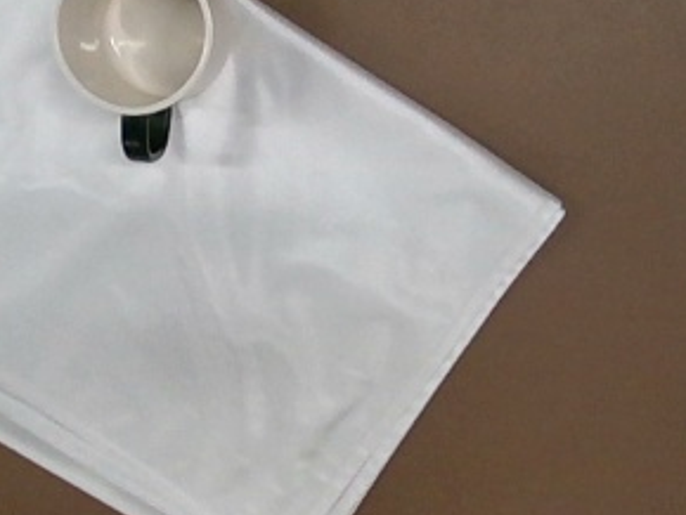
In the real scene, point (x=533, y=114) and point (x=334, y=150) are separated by 13.1 cm, point to point.
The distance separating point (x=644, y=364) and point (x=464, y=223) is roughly 15.8 cm.
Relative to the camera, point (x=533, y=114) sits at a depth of 59.4 cm.
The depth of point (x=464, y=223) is 60.5 cm.
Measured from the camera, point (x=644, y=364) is 62.2 cm away.
